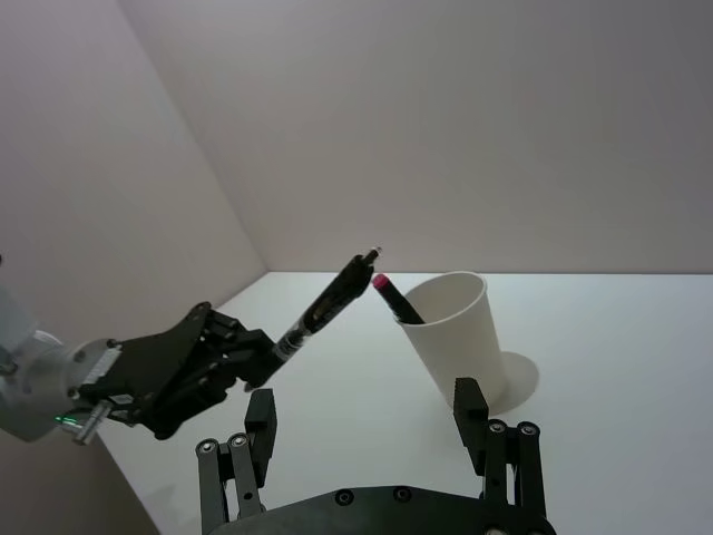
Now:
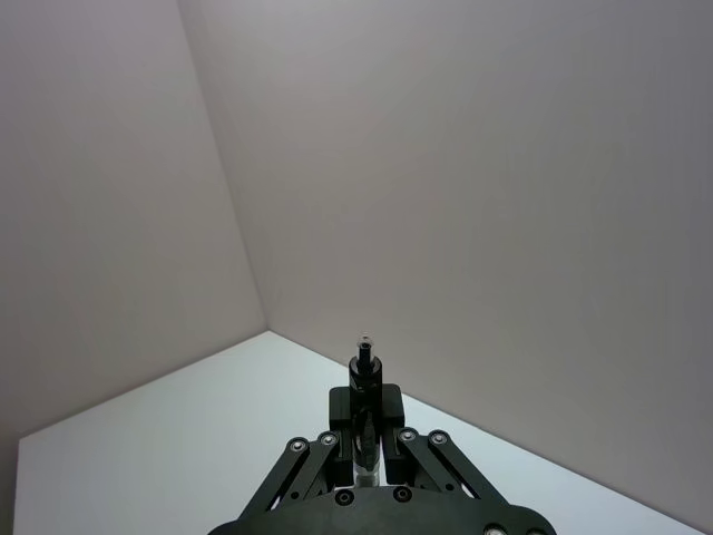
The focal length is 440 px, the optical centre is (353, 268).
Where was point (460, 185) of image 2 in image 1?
[398, 67]
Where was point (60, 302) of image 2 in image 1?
[81, 280]
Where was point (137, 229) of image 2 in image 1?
[129, 201]
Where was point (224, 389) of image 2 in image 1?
[245, 319]
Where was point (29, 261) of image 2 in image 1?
[43, 247]
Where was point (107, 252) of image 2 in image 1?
[109, 227]
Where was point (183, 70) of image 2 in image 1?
[130, 47]
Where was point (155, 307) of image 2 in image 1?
[164, 269]
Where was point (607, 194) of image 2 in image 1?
[506, 31]
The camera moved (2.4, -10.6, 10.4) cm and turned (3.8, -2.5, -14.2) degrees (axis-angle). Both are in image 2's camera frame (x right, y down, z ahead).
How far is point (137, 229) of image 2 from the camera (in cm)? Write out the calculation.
In image 1: (129, 201)
Lens distortion: small
Corrected for the turn = (129, 201) rotated by (-3.8, 2.5, 14.2) degrees = (174, 183)
Disparity in y = 183 - 229 = -46 px
Pixels from centre = 183 - 268 = -85 px
Depth = (focal length · move down - pixels from centre · move ahead) / disparity = (440 · (-10.6) - (-85) · 10.4) / (-46) = (-4664 - (-884)) / (-46) = -3780 / (-46) = 82.2 cm
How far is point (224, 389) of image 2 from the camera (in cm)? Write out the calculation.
In image 1: (245, 319)
Lens distortion: small
Corrected for the turn = (245, 319) rotated by (-3.8, 2.5, 14.2) degrees = (251, 322)
Disparity in y = 322 - 389 = -67 px
Pixels from centre = 322 - 268 = 54 px
Depth = (focal length · move down - pixels from centre · move ahead) / disparity = (440 · (-10.6) - 54 · 10.4) / (-67) = (-4664 - 561.6) / (-67) = -5225.6 / (-67) = 78.0 cm
